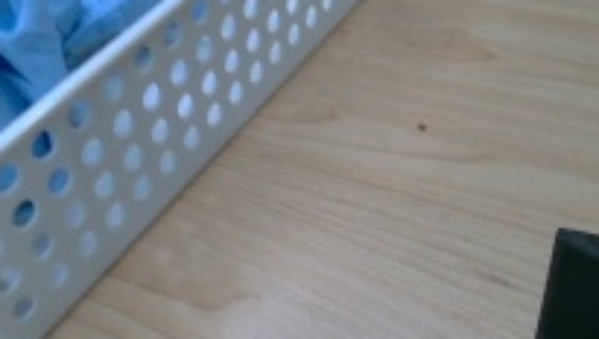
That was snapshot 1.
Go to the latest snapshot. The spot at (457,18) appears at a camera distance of 32.4 centimeters.
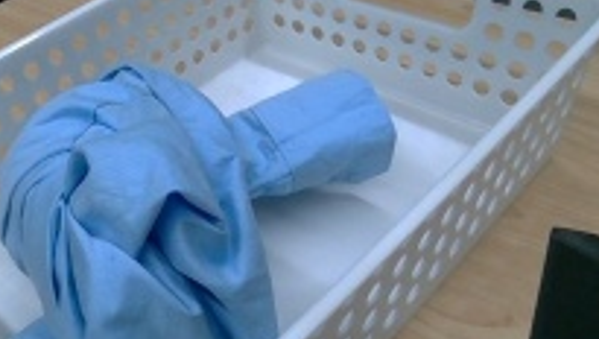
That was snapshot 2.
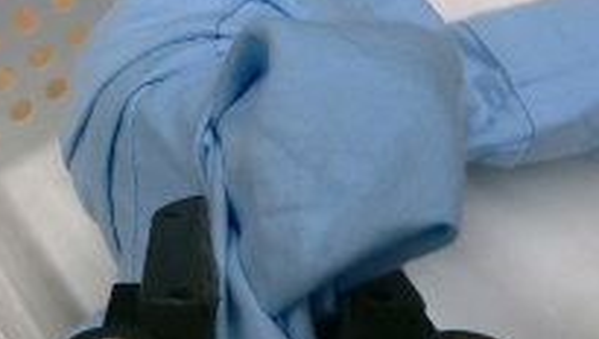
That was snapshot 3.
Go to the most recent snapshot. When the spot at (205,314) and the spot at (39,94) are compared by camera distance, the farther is the spot at (39,94).
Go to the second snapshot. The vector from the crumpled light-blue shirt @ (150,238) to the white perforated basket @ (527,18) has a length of 22.3 centimeters.
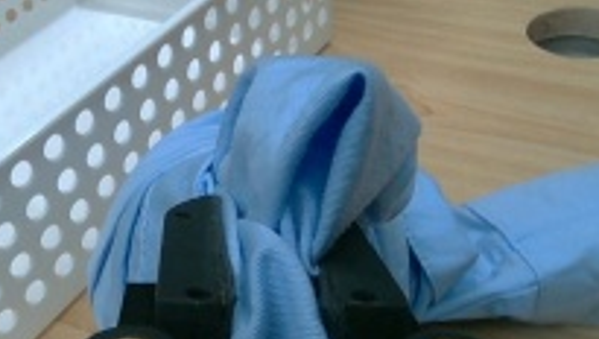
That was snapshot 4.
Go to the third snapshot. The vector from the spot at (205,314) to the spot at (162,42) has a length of 6.0 centimeters.
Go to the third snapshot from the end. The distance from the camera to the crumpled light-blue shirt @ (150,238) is 16.5 centimeters.
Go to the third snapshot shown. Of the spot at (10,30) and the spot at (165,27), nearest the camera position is the spot at (165,27).
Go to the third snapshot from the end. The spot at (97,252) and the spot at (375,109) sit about 15.5 centimeters from each other.
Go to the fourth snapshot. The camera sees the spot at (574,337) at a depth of 22.0 centimeters.
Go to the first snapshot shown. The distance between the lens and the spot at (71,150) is 18.3 centimeters.
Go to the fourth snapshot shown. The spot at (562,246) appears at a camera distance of 17.5 centimeters.
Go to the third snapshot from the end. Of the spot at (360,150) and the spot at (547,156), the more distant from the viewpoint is the spot at (547,156).
